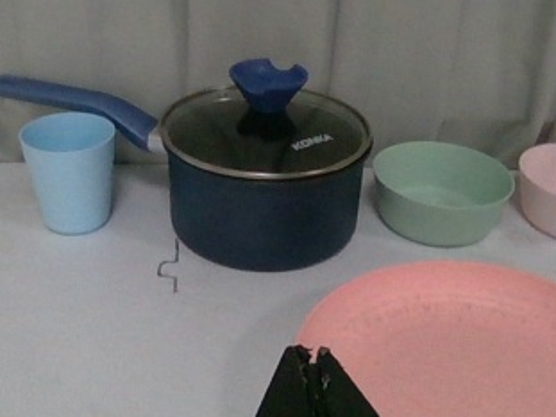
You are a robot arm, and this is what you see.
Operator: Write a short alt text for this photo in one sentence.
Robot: Colorful kitchenware sits on a white surface in front of a pale curtain, with the tip of a dark gripper at the bottom.
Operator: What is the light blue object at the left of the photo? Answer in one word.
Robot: Cup
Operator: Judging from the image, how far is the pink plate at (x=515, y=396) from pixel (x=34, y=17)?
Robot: About 18 inches
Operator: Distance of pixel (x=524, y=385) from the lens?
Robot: About 18 inches
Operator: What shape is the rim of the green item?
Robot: The rim of the green item is round.
